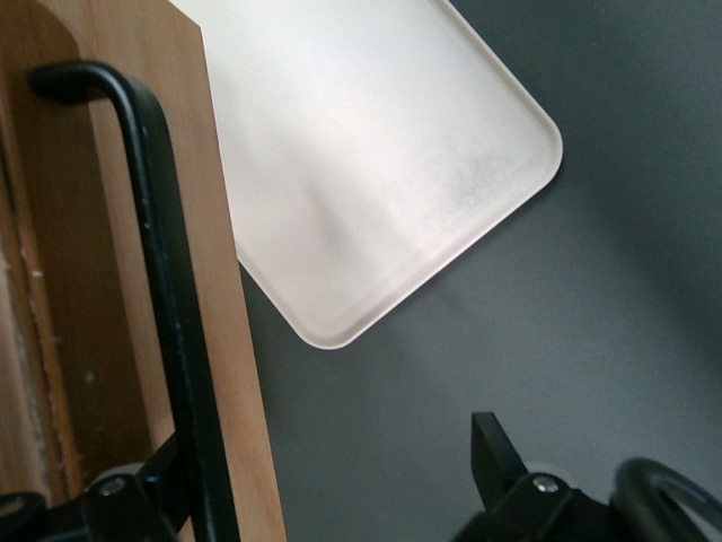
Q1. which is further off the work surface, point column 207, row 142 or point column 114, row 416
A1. point column 114, row 416

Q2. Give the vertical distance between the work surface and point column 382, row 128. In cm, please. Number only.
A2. 0.0

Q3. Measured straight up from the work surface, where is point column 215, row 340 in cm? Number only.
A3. 20.3

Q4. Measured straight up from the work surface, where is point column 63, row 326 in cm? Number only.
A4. 26.8

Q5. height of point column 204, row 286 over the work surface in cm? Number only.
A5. 20.3

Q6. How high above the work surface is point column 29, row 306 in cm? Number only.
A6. 27.6

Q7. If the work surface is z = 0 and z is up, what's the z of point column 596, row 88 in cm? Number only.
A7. 0.0

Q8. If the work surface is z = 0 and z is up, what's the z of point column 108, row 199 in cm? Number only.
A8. 24.4

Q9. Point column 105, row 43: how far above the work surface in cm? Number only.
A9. 23.3

